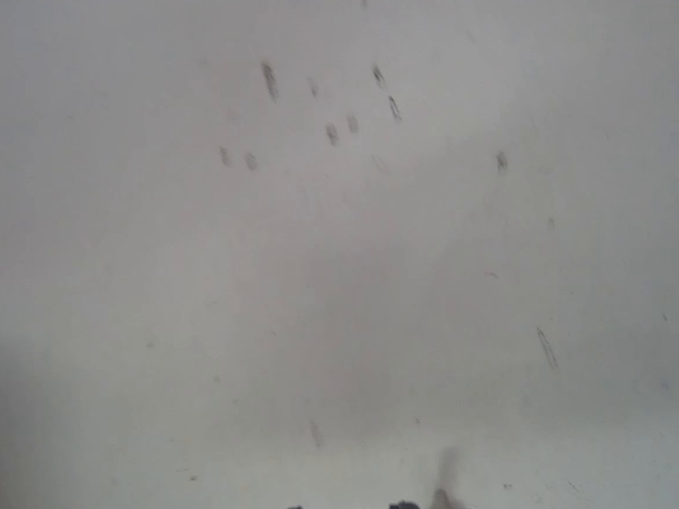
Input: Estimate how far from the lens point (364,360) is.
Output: 0.160 m
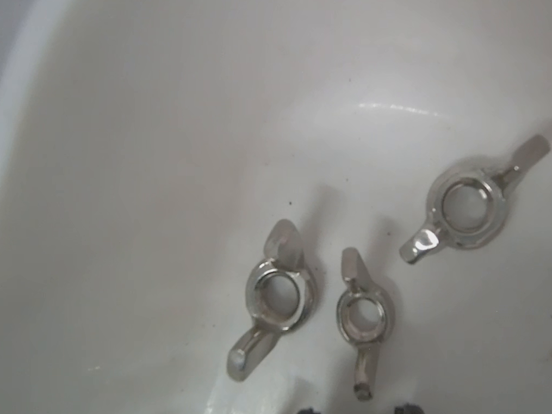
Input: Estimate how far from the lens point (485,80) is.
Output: 0.084 m
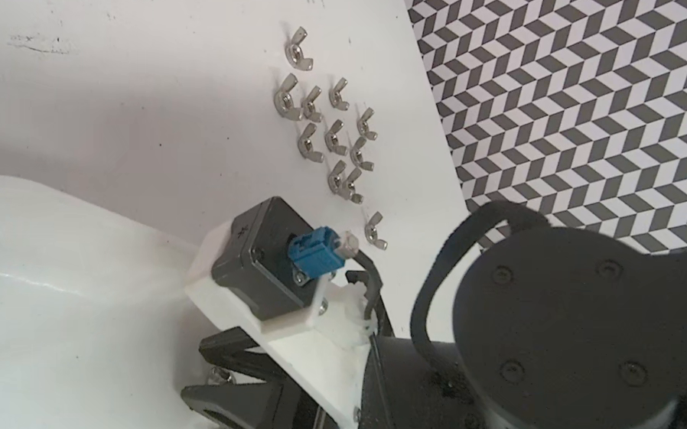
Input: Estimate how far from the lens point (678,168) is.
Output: 0.734 m
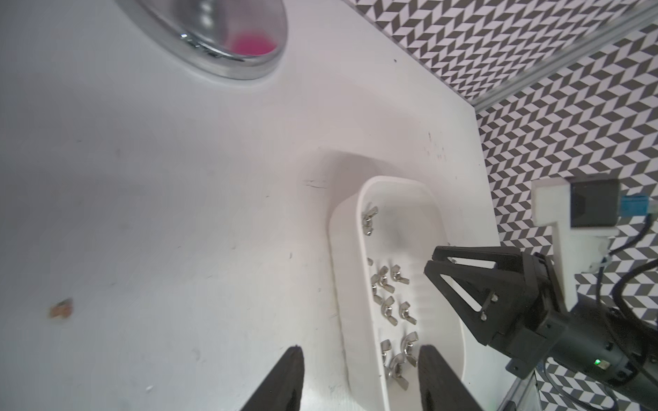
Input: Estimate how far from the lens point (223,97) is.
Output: 0.226 m
